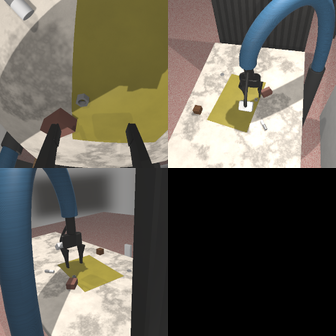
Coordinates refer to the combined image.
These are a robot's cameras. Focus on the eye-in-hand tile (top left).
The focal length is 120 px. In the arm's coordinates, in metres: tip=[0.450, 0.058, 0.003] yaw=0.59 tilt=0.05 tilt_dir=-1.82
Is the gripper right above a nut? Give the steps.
Nut: pixel (81, 102)
Where the gripper would land: (94, 92)
Offset right in the picture ≈ -0.019 m
Offset up in the picture ≈ -0.015 m
Picture right, in the arm's axes = (cos(yaw), sin(yaw)) = (cos(0.59), sin(0.59)) = (0.831, 0.556)
Picture up, in the arm's axes = (-sin(yaw), cos(yaw)) = (-0.556, 0.831)
Move = offset right · picture right + offset up · picture up = -0.019 · (0.831, 0.556) + (-0.015) · (-0.556, 0.831) = (-0.007, -0.023) m
Goal = tip + move = (0.450, 0.058) + (-0.007, -0.023) = (0.443, 0.035) m
Distance to move = √((-0.007)² + (-0.023)²) = 0.024 m
Lined up (within 0.02 m)? 0.024 ≥ 0.02, so no
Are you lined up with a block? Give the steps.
Block: pixel (63, 120)
Where the gripper would land: (94, 92)
Offset right in the picture ≈ -0.046 m
Offset up in the picture ≈ -0.039 m
Picture right, in the arm's axes = (cos(yaw), sin(yaw)) = (cos(0.59), sin(0.59)) = (0.831, 0.556)
Picture up, in the arm's axes = (-sin(yaw), cos(yaw)) = (-0.556, 0.831)
Move = offset right · picture right + offset up · picture up = -0.046 · (0.831, 0.556) + (-0.039) · (-0.556, 0.831) = (-0.017, -0.058) m
Goal = tip + move = (0.450, 0.058) + (-0.017, -0.058) = (0.433, 0.000) m
Distance to move = √((-0.017)² + (-0.058)²) = 0.060 m
Lined up (within 0.02 m)? 0.060 ≥ 0.02, so no
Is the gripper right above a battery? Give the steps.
Battery: pixel (15, 2)
Where the gripper would land: (94, 92)
Offset right in the picture ≈ -0.073 m
Offset up in the picture ≈ 0.120 m
Picture right, in the arm's axes = (cos(yaw), sin(yaw)) = (cos(0.59), sin(0.59)) = (0.831, 0.556)
Picture up, in the arm's axes = (-sin(yaw), cos(yaw)) = (-0.556, 0.831)
Move = offset right · picture right + offset up · picture up = -0.073 · (0.831, 0.556) + 0.120 · (-0.556, 0.831) = (-0.127, 0.059) m
Goal = tip + move = (0.450, 0.058) + (-0.127, 0.059) = (0.323, 0.117) m
Distance to move = √((-0.127)² + 0.059²) = 0.140 m
Lined up (within 0.02 m)? 0.140 ≥ 0.02, so no
